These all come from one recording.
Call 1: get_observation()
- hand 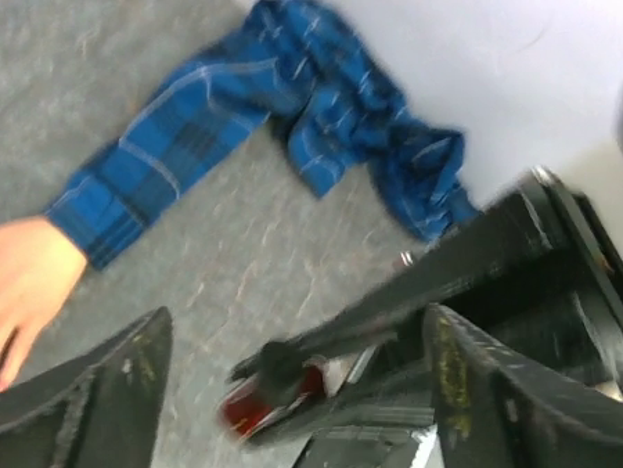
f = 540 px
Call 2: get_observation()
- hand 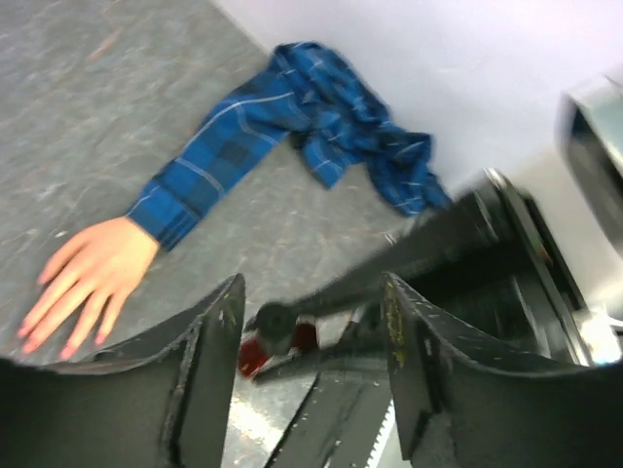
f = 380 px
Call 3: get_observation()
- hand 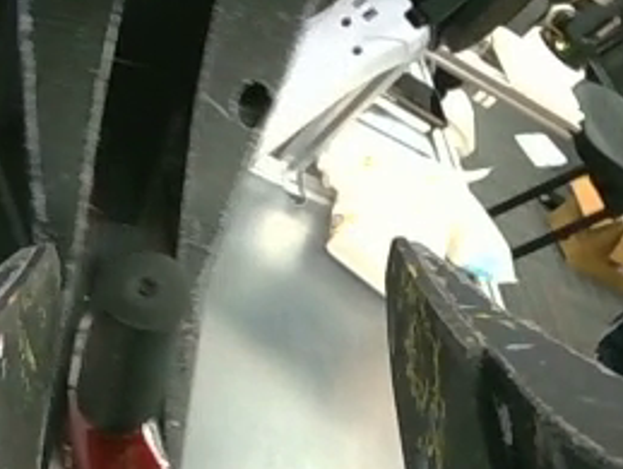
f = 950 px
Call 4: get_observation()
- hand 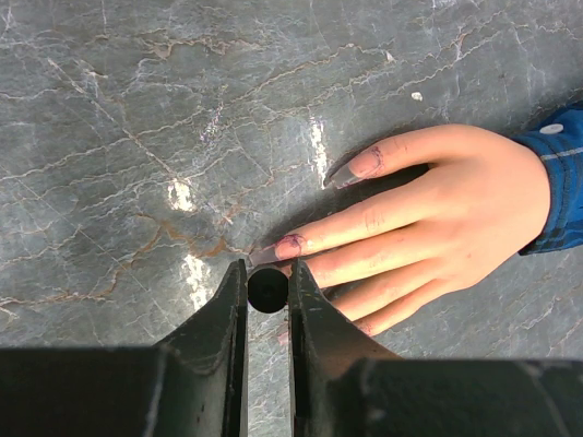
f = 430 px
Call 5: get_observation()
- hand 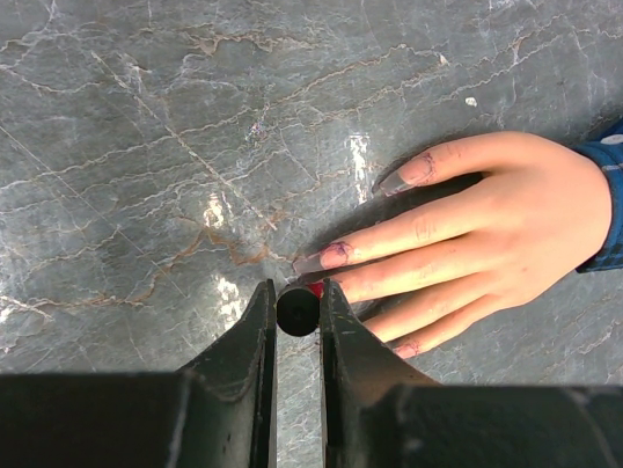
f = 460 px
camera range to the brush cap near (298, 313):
15.4 cm
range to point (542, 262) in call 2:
13.2 cm
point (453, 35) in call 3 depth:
55.9 cm
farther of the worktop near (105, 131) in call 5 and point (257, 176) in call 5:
Point (257, 176) in call 5
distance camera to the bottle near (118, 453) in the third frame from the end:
16.5 cm
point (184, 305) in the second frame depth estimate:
46.7 cm
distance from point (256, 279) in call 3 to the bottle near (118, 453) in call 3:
66.4 cm
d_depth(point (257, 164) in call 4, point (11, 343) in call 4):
3.9 cm
